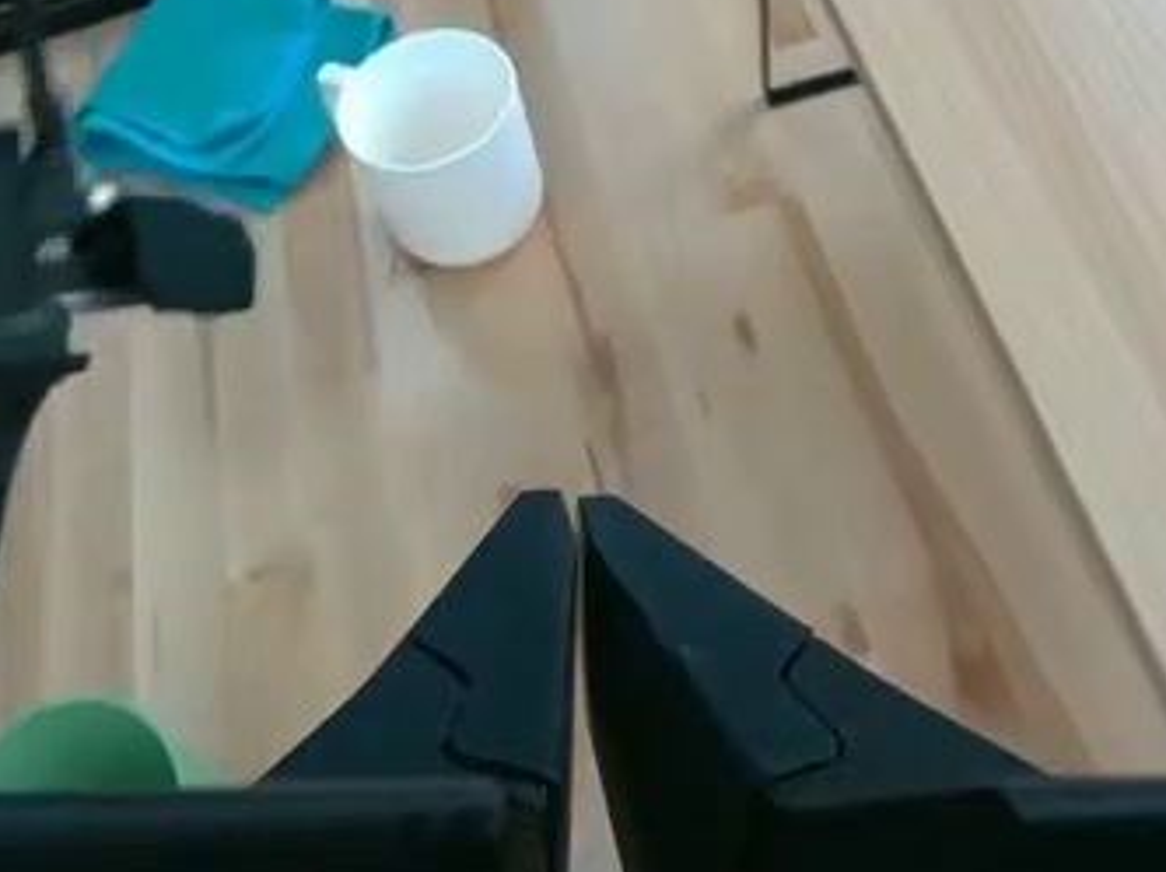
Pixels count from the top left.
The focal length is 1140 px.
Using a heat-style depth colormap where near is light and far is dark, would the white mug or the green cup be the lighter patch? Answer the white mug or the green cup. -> The green cup
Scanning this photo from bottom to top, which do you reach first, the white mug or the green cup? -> The green cup
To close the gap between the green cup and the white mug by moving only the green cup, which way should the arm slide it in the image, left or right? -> Right
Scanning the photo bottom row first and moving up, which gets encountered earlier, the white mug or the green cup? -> The green cup
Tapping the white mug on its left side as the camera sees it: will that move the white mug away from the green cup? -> Yes
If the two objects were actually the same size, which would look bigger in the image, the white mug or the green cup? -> The green cup
